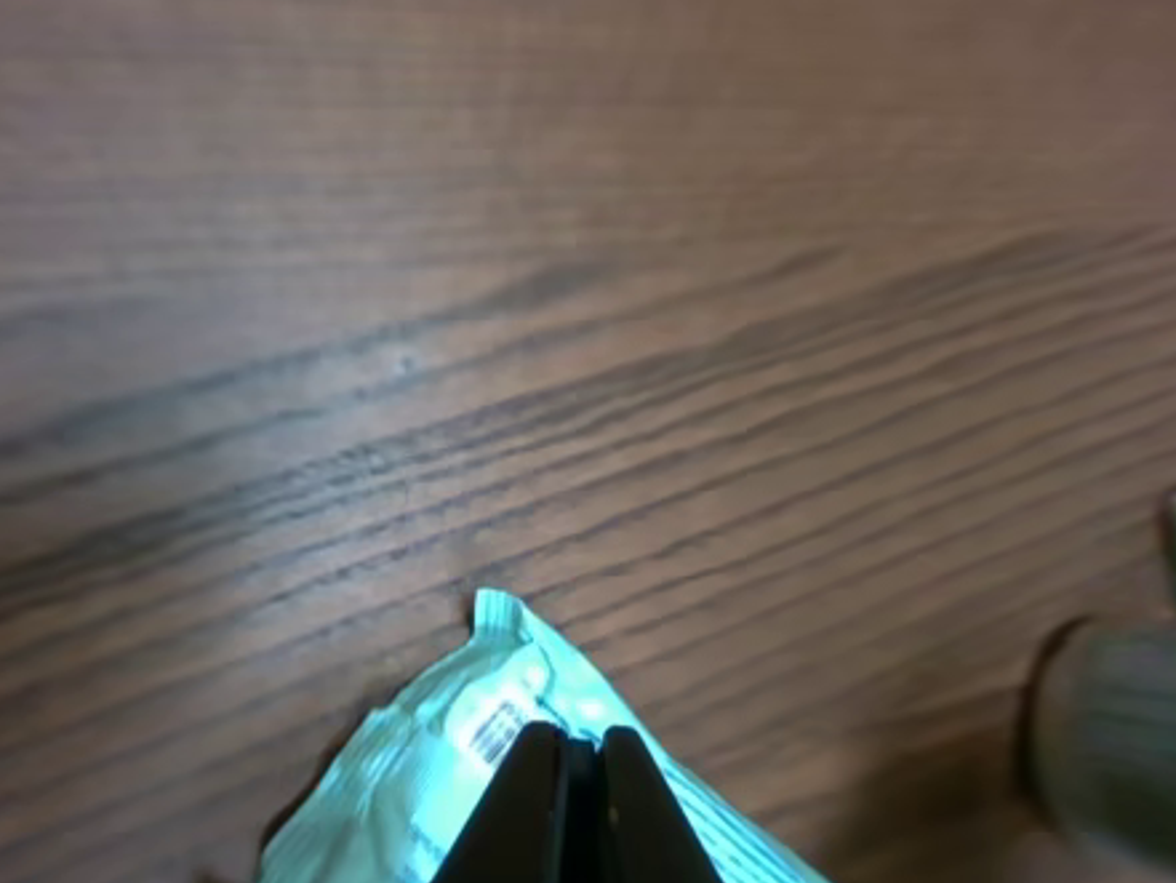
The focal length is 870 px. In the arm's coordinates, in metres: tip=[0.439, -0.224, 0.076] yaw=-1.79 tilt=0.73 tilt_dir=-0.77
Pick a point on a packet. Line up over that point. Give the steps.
Packet: pixel (353, 857)
Going straight down, the gripper lands at: (407, 694)
Offset right in the picture ≈ -0.010 m
Offset up in the picture ≈ -0.026 m
Picture right, in the arm's axes = (cos(yaw), sin(yaw)) = (cos(-1.79), sin(-1.79)) = (-0.217, -0.976)
Picture up, in the arm's axes = (-sin(yaw), cos(yaw)) = (0.976, -0.217)
Move = offset right × picture right + offset up × picture up = -0.010 × (-0.217, -0.976) + (-0.026) × (0.976, -0.217) = (-0.023, 0.015) m
Target = tip + move = (0.439, -0.224) + (-0.023, 0.015) = (0.416, -0.209) m
Distance to move = √((-0.023)² + 0.015²) = 0.027 m
Already lined up (within 0.02 m)? 0.027 ≥ 0.02, so no
